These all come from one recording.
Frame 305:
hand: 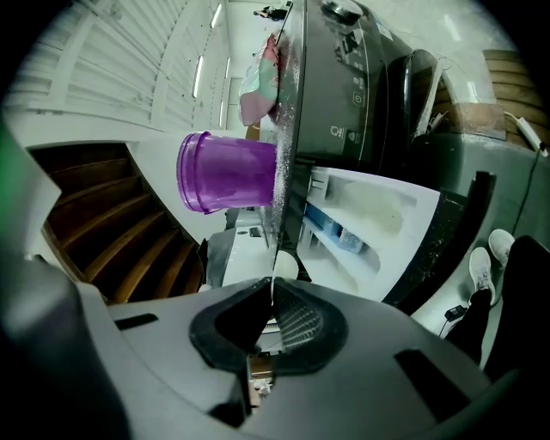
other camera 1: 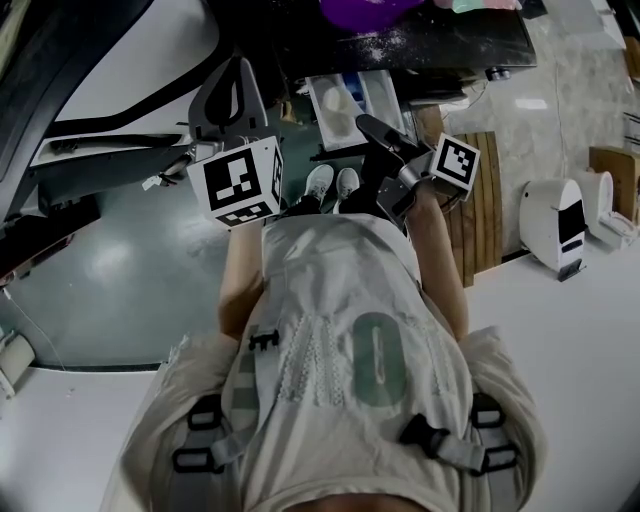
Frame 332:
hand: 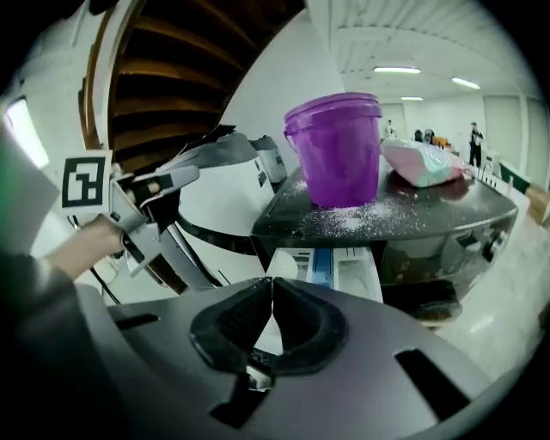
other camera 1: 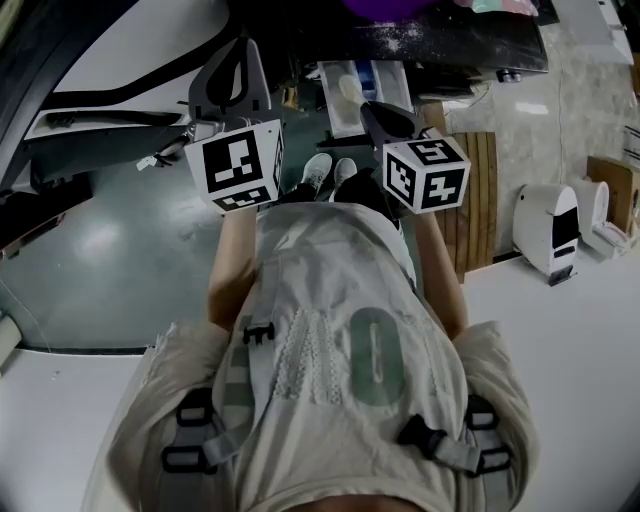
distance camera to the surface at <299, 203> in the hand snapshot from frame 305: 18.5 cm.
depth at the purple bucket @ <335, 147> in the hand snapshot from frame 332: 15.4 cm.
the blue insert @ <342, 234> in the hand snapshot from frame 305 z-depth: 14.3 cm.
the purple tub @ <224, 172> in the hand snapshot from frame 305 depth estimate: 19.7 cm.
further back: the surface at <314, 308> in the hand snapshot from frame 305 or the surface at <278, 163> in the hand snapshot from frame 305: The surface at <278, 163> in the hand snapshot from frame 305.
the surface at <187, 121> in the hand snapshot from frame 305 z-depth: 242.8 cm.
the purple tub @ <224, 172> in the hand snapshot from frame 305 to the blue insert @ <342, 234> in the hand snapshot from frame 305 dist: 19.4 cm.
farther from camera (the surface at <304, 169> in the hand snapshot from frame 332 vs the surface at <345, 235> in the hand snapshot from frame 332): The surface at <304, 169> in the hand snapshot from frame 332.
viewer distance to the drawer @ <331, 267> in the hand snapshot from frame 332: 18.0 cm.
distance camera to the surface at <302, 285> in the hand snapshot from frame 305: 9.1 cm.
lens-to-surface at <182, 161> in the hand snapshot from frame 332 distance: 36.1 cm.
